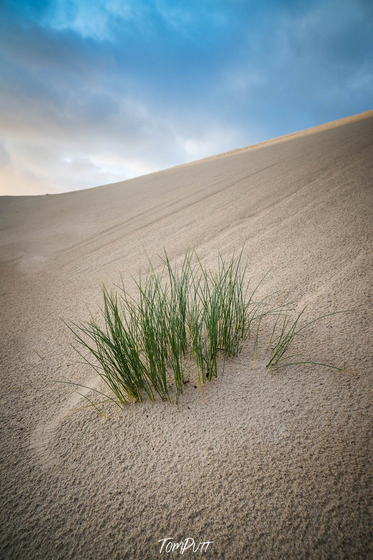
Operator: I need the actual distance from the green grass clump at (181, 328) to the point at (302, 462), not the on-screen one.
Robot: 45.9 cm
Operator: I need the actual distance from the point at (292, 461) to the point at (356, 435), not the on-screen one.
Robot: 16.5 cm
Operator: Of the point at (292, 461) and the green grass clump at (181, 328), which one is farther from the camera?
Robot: the green grass clump at (181, 328)
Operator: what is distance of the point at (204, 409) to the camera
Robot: 87.6 cm
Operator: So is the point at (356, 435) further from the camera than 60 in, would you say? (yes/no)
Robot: no
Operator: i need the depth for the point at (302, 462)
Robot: 72.0 cm
